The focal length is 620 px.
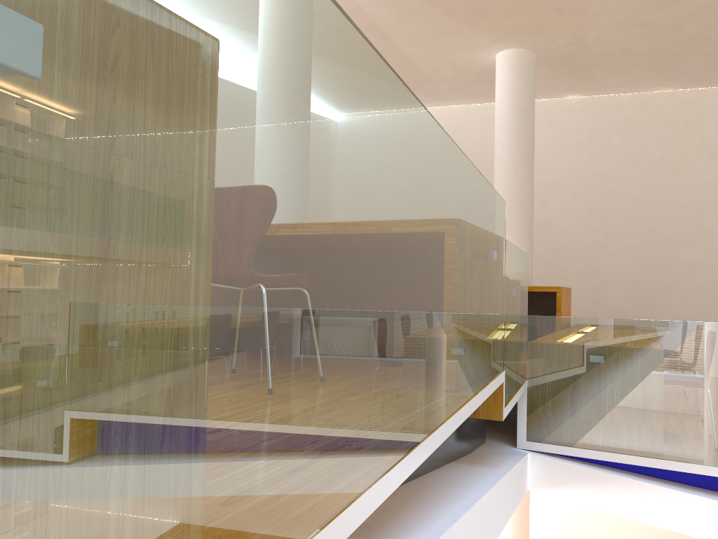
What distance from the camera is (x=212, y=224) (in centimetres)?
62

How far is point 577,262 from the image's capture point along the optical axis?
797 centimetres

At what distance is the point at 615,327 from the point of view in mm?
3596

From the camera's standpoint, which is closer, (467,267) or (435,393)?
(435,393)

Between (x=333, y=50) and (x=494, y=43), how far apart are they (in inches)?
244

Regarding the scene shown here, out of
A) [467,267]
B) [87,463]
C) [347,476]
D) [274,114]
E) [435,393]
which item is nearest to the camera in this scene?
[87,463]

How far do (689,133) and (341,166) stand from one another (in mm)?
7833

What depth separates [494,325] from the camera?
254cm

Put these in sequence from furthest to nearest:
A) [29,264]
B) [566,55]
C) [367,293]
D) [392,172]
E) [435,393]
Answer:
[566,55] → [435,393] → [392,172] → [367,293] → [29,264]

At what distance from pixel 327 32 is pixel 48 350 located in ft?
2.05

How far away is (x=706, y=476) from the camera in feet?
11.3

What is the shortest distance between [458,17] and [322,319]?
5.83 meters

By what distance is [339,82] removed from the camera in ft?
3.05

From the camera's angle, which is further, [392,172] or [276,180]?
[392,172]

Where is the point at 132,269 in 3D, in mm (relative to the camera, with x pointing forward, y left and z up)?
(511, 186, 0)

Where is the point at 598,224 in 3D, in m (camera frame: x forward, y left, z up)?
(7.89, -3.04, 0.57)

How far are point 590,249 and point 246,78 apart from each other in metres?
7.86

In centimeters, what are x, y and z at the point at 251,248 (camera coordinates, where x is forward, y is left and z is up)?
(69, 12, 2)

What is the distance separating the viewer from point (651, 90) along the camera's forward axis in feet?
25.2

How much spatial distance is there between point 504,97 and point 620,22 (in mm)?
1303

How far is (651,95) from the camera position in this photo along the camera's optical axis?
25.2 ft

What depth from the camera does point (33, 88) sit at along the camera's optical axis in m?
0.42

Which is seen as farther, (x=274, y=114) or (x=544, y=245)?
(x=544, y=245)
